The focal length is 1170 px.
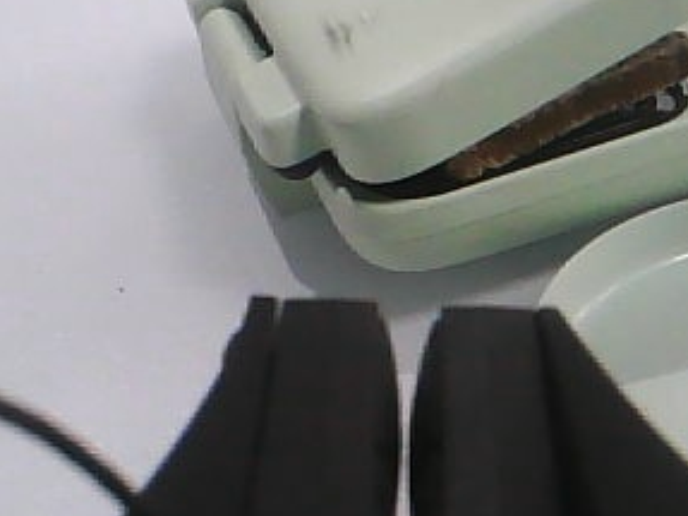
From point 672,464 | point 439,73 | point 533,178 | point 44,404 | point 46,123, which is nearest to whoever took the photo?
point 672,464

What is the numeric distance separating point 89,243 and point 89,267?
0.060ft

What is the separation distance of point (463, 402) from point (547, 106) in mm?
332

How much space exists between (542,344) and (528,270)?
358 millimetres

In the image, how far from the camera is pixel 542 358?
4.13 inches

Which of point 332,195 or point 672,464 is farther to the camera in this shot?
point 332,195

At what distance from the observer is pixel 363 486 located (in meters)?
0.087

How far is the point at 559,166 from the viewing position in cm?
42.2

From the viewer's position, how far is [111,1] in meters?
0.743

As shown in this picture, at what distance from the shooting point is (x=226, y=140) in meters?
0.585

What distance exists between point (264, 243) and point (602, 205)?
14.9 centimetres

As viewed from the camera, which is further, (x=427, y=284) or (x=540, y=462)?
(x=427, y=284)

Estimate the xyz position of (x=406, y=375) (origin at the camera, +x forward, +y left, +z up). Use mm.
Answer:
(429, -23, -42)

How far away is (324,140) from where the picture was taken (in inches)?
16.56

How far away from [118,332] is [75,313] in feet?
0.083

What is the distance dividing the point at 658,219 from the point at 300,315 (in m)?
0.355

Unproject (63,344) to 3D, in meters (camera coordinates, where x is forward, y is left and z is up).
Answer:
(0.477, 0.109, -0.033)

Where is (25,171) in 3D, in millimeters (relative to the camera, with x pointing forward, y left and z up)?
(588, 156, 43)

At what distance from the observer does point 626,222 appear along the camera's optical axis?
442 millimetres

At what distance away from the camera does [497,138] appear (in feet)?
1.362

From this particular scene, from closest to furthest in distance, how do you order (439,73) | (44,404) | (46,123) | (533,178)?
(439,73), (533,178), (44,404), (46,123)

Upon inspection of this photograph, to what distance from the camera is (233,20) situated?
0.512 meters
